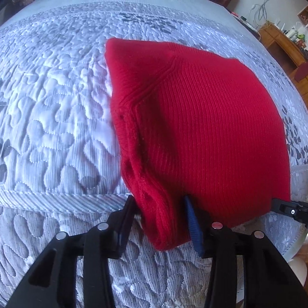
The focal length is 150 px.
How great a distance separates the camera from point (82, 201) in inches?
4.00

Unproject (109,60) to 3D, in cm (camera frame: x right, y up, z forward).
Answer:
(-4.1, 8.5, 10.9)

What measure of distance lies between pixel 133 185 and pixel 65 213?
6.2 cm

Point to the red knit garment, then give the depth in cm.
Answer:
(202, 133), 11.8 cm

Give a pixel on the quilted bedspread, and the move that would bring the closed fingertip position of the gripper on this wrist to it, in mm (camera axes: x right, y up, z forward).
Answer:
(41, 118), offset (-122, 79, -14)

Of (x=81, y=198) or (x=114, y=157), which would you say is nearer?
(x=81, y=198)

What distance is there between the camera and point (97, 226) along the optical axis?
74 mm

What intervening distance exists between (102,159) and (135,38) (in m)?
0.249

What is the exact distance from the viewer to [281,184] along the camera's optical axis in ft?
0.418

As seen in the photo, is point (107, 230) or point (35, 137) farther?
point (35, 137)

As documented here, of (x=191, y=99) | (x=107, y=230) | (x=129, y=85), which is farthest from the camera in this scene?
(x=191, y=99)

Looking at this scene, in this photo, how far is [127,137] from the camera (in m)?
0.093

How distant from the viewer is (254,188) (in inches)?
4.69

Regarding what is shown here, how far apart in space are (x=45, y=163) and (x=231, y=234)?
0.489ft

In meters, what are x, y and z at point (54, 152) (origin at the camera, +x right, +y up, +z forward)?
(-0.089, 0.003, 0.108)

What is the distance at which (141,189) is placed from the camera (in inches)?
3.68

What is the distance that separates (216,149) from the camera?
11.9cm

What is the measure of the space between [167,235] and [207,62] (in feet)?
0.715

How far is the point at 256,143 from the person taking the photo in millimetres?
126
